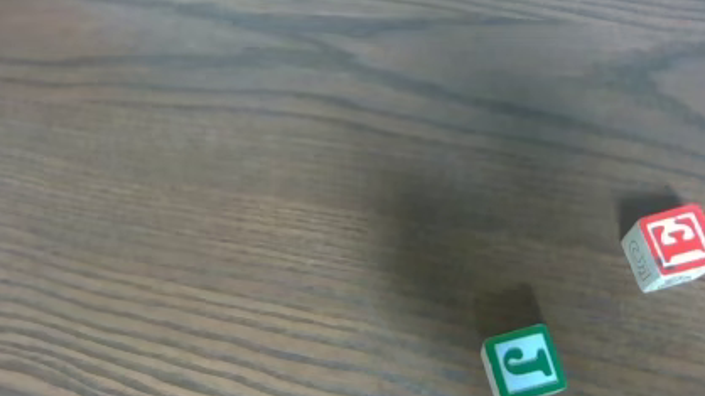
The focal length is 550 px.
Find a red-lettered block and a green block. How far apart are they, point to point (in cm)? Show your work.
Red-lettered block: at (673, 251), depth ≈ 25.2 cm
Green block: at (520, 353), depth ≈ 24.7 cm
Gap across the image ≈ 8.6 cm
Depth gap = 25.2 - 24.7 = 0.5 cm
Straight-line distance = √(gap across the image² + depth gap²) = √(8.6² + 0.5²) = 8.6 cm
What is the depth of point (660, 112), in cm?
30.9
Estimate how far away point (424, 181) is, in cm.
31.6
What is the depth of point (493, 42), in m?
0.34
